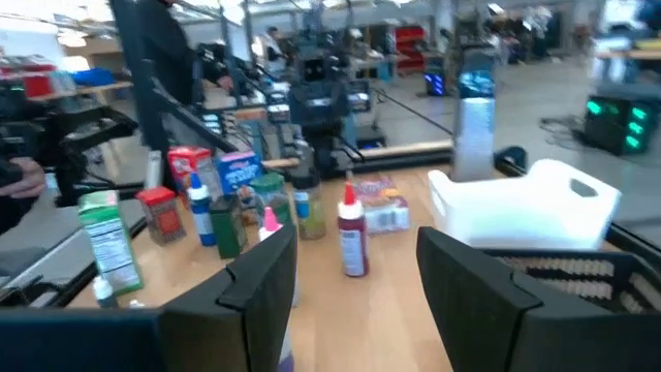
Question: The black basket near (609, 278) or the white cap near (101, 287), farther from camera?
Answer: The white cap is more distant.

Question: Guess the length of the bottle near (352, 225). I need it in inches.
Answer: Looks like 4.7 inches.

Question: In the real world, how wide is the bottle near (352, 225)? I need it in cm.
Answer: It measures about 3.2 centimeters.

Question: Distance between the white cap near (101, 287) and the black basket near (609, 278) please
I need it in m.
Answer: That's roughly 0.556 meters.

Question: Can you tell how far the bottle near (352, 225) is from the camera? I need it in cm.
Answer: Roughly 39.8 centimeters.

